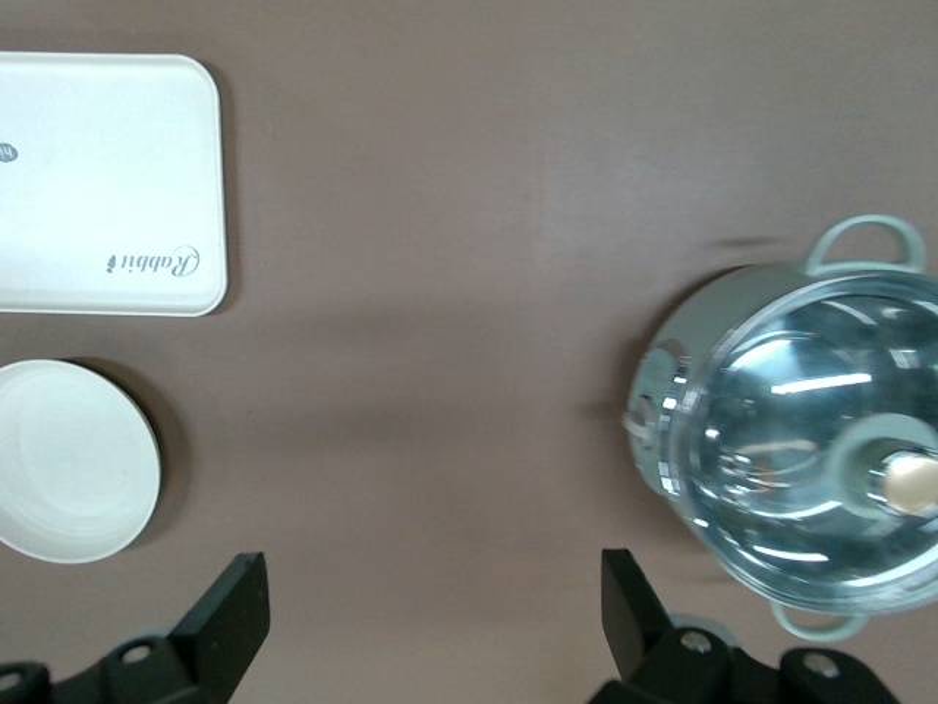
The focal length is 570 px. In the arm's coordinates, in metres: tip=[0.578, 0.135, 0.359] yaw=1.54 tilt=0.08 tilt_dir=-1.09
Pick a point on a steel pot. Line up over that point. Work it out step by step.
Steel pot: pixel (783, 411)
Going straight down, the gripper lands at: (483, 360)
Offset right in the image ≈ 0.211 m
Offset up in the image ≈ -0.016 m
Image right, in the arm's axes = (cos(yaw), sin(yaw)) = (cos(1.54), sin(1.54)) = (0.031, 1.000)
Image up, in the arm's axes = (-sin(yaw), cos(yaw)) = (-1.000, 0.031)
Move = offset right × image right + offset up × image up = 0.211 × (0.031, 1.000) + (-0.016) × (-1.000, 0.031) = (0.023, 0.211) m
New position = tip + move = (0.578, 0.135) + (0.023, 0.211) = (0.601, 0.346) m
Distance to move = √(0.023² + 0.211²) = 0.212 m
Lined up before moving (within 0.02 m)? 0.212 ≥ 0.02, so no
